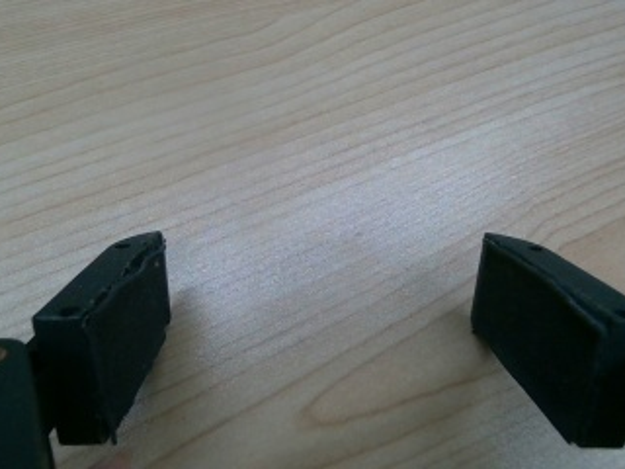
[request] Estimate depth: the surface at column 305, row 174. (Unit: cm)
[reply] around 12.6cm
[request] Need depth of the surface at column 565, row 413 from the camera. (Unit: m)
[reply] around 0.070m
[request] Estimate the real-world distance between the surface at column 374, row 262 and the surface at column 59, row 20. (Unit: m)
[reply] around 0.150m
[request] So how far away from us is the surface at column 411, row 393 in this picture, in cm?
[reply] around 9.9cm
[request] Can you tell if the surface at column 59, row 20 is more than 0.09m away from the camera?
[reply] yes
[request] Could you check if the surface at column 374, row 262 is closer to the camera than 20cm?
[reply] yes
